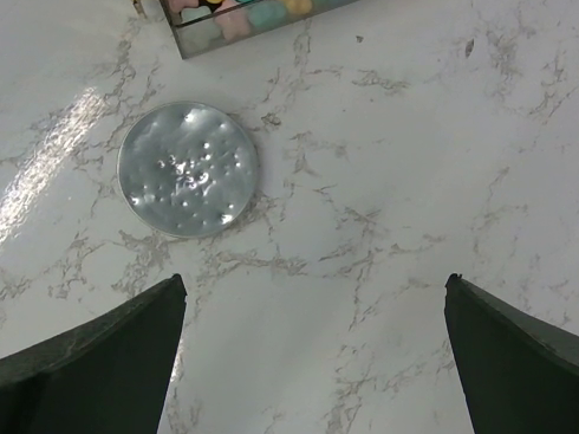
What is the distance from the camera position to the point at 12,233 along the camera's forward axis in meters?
0.29

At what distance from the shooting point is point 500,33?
0.33 metres

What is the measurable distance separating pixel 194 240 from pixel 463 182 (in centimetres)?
19.2

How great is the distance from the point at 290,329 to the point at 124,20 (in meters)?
0.22

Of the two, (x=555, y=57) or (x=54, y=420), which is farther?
(x=555, y=57)

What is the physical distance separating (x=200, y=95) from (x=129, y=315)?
21.6cm

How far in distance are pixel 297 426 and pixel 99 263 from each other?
0.17 meters

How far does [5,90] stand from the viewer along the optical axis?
0.945 feet

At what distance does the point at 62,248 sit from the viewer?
295 millimetres

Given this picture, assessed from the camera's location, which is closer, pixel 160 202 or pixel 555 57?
pixel 160 202

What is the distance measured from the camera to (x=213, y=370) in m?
0.31

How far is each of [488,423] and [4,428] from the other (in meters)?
0.10

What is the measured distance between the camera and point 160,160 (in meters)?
0.29

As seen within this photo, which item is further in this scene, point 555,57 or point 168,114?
point 555,57

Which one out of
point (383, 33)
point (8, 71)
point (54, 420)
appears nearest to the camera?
point (54, 420)

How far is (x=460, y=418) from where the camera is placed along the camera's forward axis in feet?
1.09

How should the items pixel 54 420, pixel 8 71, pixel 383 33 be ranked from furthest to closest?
pixel 383 33
pixel 8 71
pixel 54 420

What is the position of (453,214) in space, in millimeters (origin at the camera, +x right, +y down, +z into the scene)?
(118, -2, 325)

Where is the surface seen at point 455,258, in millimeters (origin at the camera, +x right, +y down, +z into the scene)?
(120, 30, 327)

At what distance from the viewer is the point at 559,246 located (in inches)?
13.26

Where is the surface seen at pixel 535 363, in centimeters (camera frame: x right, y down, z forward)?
(4.7, 2.8, 8.4)

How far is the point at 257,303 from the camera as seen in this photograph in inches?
12.22

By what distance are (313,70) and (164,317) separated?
0.22 metres
